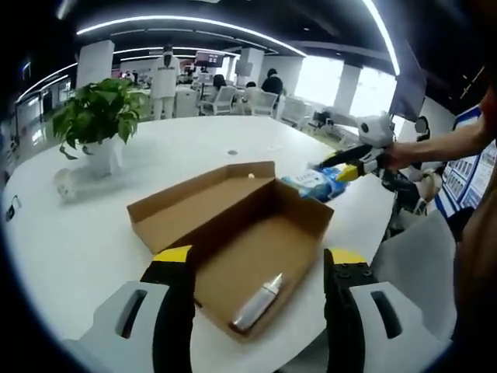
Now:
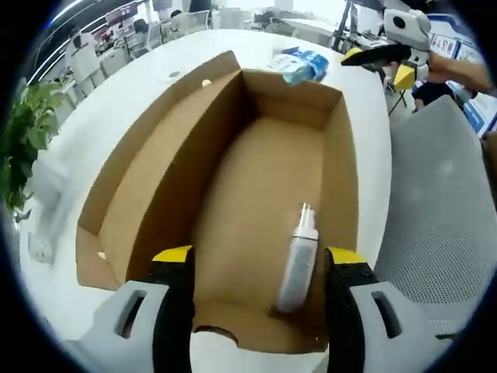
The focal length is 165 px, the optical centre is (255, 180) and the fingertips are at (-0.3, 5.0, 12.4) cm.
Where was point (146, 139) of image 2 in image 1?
[198, 192]
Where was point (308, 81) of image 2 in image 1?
[315, 198]
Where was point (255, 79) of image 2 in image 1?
[281, 187]
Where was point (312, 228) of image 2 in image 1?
[277, 287]
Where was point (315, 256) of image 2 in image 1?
[270, 303]
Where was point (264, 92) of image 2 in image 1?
[284, 198]
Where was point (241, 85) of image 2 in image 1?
[271, 188]
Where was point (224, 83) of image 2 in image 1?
[261, 184]
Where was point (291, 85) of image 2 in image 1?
[302, 199]
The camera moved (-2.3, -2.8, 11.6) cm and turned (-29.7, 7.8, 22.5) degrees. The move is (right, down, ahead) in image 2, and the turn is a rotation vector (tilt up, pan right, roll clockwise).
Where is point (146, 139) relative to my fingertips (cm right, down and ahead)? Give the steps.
Match in image 1: (198, 192)
Lens distortion: too large to triangulate
Depth ≈ 22.1 cm
Right of the camera ≈ -17.9 cm
Down from the camera ≈ -6.6 cm
Offset = (right, down, depth) − fingertips = (-17.9, -6.6, 22.1) − (-0.3, 5.0, 12.4) = (-17.6, -11.6, 9.7) cm
Would closing now pinch that exact spot? no
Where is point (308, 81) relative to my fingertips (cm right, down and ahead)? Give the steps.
Match in image 1: (315, 198)
Lens distortion: too large to triangulate
Depth ≈ 19.4 cm
Right of the camera ≈ 7.5 cm
Down from the camera ≈ -14.0 cm
Offset = (right, down, depth) − fingertips = (7.5, -14.0, 19.4) − (-0.3, 5.0, 12.4) = (7.8, -19.0, 7.0) cm
Would closing now pinch that exact spot? no
